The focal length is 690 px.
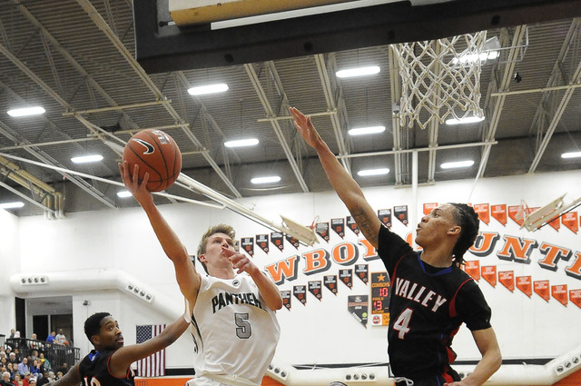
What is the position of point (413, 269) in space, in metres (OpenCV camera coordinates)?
(0.65, 0.40, 3.66)

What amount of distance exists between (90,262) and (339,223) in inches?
335

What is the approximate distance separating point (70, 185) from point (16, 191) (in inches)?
100

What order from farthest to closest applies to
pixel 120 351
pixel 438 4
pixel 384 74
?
pixel 384 74 → pixel 120 351 → pixel 438 4

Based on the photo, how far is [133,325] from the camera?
883 inches

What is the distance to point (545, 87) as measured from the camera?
17.7 metres

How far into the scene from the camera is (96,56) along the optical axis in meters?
15.7

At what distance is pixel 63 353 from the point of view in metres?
21.7

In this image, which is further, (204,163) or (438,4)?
(204,163)

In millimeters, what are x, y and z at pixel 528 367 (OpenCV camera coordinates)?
(6614, 4838, 19203)

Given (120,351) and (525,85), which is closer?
(120,351)

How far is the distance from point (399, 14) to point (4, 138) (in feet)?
62.0

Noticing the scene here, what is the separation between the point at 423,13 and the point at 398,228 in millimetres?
18519

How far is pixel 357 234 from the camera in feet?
70.9

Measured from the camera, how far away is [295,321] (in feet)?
70.2

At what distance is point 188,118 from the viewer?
19.0 meters

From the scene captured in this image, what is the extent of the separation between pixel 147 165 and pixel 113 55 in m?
12.6

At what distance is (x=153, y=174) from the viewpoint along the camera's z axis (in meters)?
3.98

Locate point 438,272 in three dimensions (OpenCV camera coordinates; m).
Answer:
(0.77, 0.42, 3.62)

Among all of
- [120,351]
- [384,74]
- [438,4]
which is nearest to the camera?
[438,4]

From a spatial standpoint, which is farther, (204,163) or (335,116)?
(204,163)

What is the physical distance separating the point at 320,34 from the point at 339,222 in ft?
61.5

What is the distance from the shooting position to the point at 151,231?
23.3 meters
